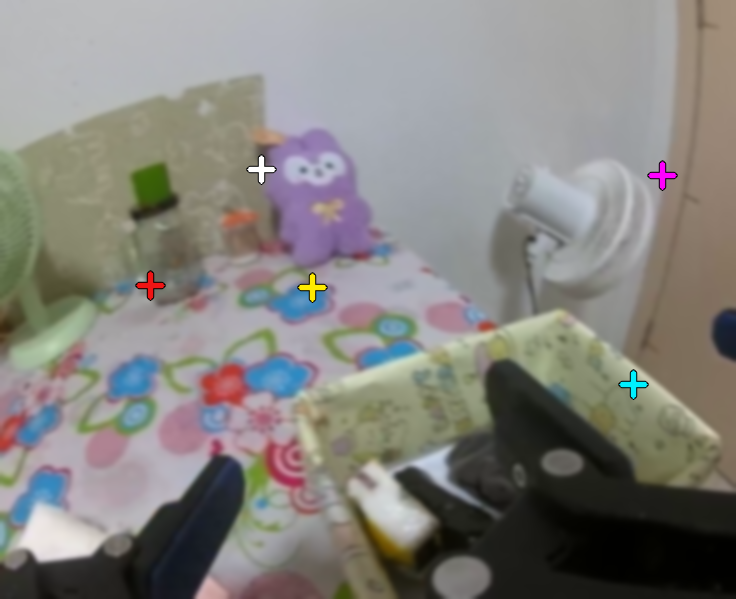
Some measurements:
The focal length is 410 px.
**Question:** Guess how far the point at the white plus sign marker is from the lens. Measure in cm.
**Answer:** The point at the white plus sign marker appears at a camera distance of 64.8 cm.

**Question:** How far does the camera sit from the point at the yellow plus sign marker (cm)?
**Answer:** The photo places the point at the yellow plus sign marker at a depth of 53.5 cm.

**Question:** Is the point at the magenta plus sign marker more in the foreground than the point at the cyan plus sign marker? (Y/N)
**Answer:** N.

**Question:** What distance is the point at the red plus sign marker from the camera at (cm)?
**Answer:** The range from the camera to the point at the red plus sign marker is 52.2 cm.

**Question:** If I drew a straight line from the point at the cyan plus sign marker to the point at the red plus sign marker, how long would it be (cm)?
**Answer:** The point at the cyan plus sign marker and the point at the red plus sign marker sit about 56.4 cm from each other.

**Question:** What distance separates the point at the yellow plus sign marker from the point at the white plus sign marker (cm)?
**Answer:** The direct distance between the point at the yellow plus sign marker and the point at the white plus sign marker works out to 25.3 cm.

